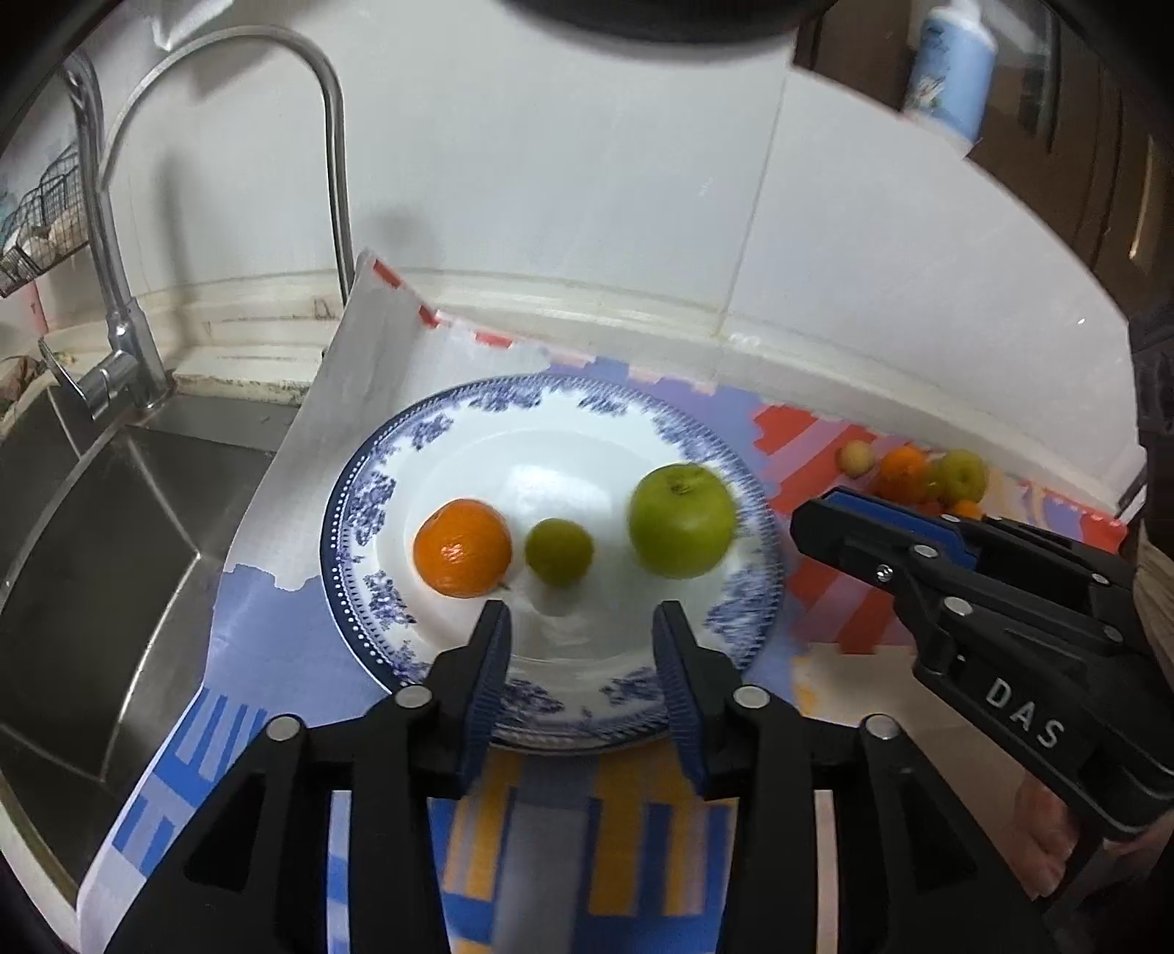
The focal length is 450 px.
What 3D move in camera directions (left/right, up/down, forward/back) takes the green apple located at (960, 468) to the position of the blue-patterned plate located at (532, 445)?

30.9 cm left, then 0.6 cm up, then 0.2 cm back.

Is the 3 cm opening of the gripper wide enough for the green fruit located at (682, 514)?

No.

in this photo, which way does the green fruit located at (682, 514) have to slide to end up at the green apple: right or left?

Right.

